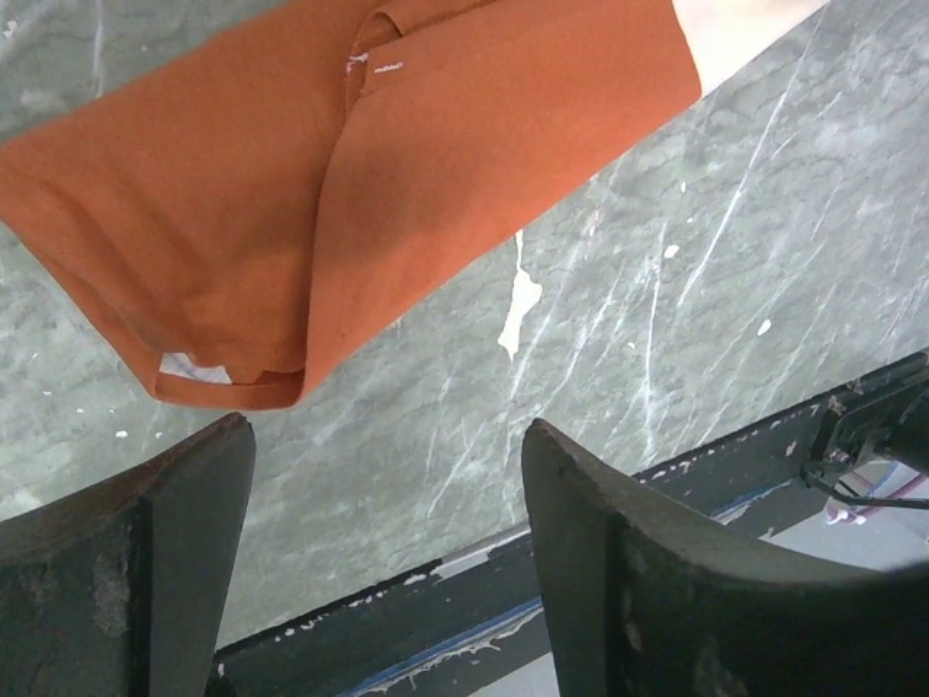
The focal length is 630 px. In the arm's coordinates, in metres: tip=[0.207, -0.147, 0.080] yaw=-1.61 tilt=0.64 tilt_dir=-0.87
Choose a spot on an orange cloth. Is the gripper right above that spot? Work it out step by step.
Orange cloth: pixel (273, 189)
Spot straight below the gripper: (311, 344)
Gap right in the image ≈ -0.004 m
Gap up in the image ≈ 0.044 m
Image right, in the arm's axes = (cos(yaw), sin(yaw)) = (cos(-1.61), sin(-1.61)) = (-0.039, -0.999)
Image up, in the arm's axes = (-sin(yaw), cos(yaw)) = (0.999, -0.039)
Move = gap right · image right + gap up · image up = -0.004 · (-0.039, -0.999) + 0.044 · (0.999, -0.039) = (0.044, 0.002) m
New position = tip + move = (0.207, -0.147) + (0.044, 0.002) = (0.251, -0.145) m
Distance to move = √(0.044² + 0.002²) = 0.044 m
Lined up (within 0.02 m)? 0.044 ≥ 0.02, so no
